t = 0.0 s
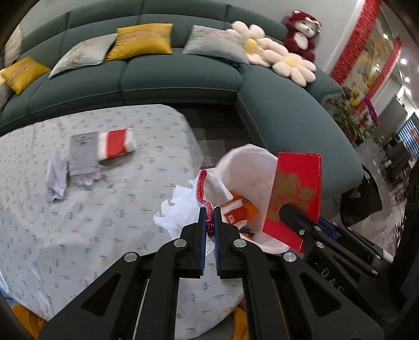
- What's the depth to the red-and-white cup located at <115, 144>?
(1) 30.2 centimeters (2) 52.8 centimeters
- (1)
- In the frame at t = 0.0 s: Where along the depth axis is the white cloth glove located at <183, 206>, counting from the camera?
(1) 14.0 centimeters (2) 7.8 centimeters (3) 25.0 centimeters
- (1)
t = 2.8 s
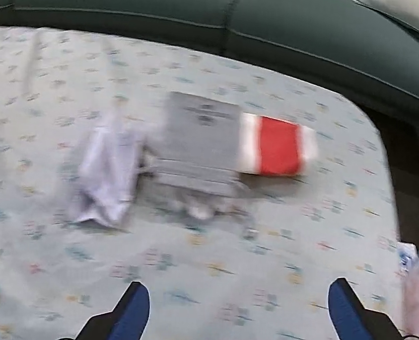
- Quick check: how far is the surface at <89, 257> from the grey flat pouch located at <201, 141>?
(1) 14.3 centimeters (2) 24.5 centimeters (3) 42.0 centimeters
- (1)
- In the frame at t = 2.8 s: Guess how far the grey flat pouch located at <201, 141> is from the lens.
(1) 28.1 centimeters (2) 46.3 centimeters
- (1)
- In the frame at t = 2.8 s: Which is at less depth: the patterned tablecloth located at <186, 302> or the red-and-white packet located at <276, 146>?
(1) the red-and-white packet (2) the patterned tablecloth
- (2)
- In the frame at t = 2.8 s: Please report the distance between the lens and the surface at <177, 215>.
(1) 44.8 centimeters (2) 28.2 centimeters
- (2)
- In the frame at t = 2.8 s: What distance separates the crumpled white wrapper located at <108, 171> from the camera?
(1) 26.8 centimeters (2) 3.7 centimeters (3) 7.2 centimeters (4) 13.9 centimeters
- (1)
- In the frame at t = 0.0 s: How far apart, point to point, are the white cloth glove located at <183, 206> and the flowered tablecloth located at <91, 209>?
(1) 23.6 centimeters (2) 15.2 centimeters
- (1)
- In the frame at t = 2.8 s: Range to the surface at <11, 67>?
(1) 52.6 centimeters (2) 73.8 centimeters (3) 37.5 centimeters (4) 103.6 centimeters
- (3)
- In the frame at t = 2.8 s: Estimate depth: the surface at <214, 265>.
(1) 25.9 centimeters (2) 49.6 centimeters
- (1)
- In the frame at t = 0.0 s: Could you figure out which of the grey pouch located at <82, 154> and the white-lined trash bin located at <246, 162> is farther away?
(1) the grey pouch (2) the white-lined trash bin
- (2)
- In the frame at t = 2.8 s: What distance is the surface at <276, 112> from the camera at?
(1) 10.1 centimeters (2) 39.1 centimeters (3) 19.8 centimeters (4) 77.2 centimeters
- (2)
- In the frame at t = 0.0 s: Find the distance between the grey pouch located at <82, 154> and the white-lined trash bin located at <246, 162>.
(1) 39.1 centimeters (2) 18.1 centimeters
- (1)
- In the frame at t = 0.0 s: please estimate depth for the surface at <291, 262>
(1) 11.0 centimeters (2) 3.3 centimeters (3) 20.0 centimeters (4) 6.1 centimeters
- (4)
